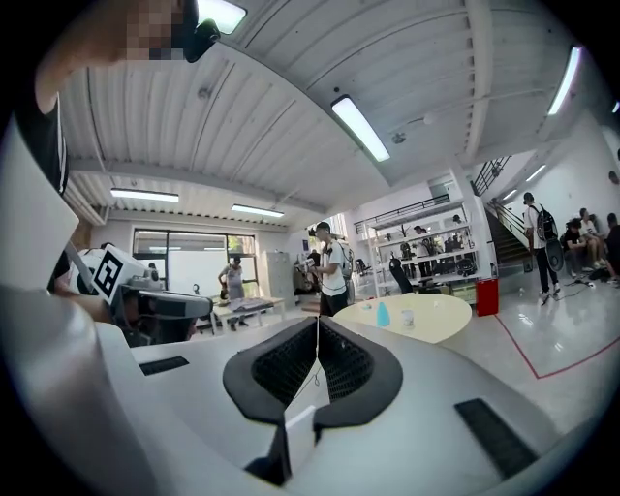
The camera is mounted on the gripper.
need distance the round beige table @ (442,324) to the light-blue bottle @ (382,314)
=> 35 centimetres.
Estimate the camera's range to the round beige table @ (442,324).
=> 58 centimetres.
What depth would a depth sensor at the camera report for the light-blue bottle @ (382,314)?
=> 80 centimetres.
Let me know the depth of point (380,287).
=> 292 centimetres.
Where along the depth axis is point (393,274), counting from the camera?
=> 213 centimetres.
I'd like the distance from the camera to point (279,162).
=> 214 centimetres.
